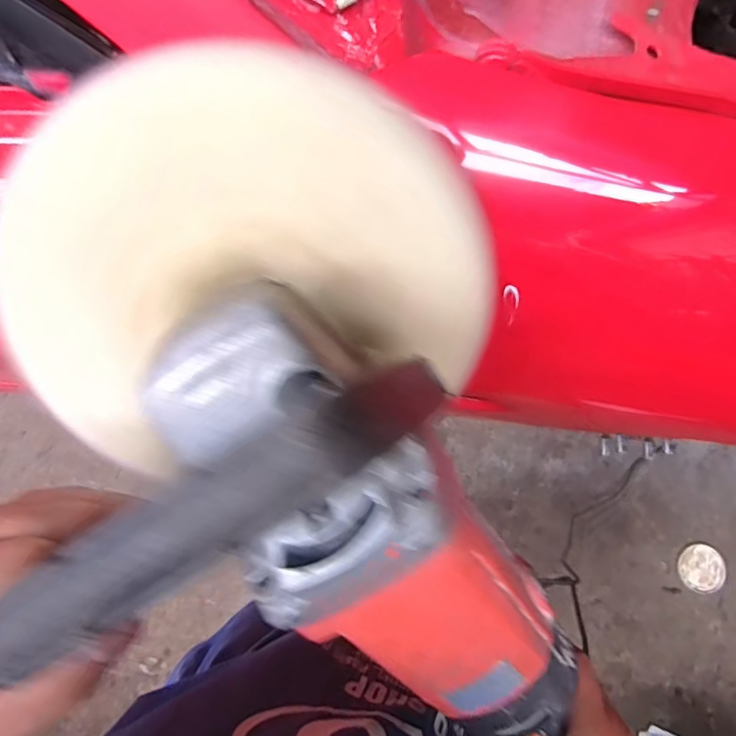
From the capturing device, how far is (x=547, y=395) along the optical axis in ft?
4.389

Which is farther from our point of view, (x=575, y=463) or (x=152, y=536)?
(x=575, y=463)

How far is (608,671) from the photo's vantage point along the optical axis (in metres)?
1.213

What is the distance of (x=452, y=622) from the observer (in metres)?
0.223

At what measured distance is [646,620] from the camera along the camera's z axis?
1.238 metres

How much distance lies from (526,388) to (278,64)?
4.130ft

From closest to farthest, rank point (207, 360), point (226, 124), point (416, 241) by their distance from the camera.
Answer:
point (207, 360) → point (226, 124) → point (416, 241)

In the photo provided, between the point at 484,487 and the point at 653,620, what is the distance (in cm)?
48.4

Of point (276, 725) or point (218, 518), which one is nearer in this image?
point (218, 518)

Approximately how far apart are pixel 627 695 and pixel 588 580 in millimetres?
252

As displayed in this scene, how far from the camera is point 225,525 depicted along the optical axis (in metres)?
0.126

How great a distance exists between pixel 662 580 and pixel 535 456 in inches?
15.86

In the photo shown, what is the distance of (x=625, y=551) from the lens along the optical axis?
4.098ft

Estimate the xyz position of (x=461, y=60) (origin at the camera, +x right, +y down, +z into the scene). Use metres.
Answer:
(0.045, -0.148, 0.244)

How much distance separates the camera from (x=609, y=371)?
1276 millimetres

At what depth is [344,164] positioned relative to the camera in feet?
0.726

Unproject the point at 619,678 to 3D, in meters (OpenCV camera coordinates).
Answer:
(0.575, 0.708, 1.209)

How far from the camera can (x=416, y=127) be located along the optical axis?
0.220 m

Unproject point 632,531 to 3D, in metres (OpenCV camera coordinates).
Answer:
(0.637, 0.393, 1.257)

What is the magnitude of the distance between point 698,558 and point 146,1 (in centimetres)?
149.4

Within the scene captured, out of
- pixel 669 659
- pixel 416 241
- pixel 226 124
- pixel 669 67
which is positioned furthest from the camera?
pixel 669 659

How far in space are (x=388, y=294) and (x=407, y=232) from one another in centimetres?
3.1

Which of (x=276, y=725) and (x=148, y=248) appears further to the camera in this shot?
(x=276, y=725)
